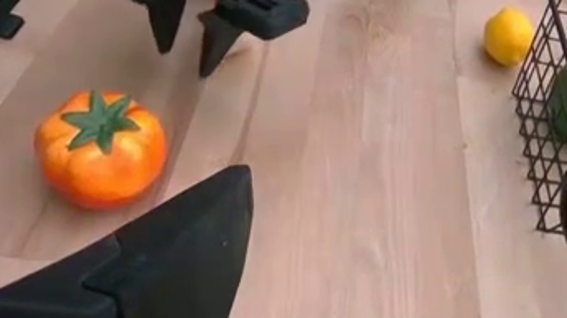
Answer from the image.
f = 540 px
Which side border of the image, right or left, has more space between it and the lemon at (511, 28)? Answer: left
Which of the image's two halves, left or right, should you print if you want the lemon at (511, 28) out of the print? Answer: left
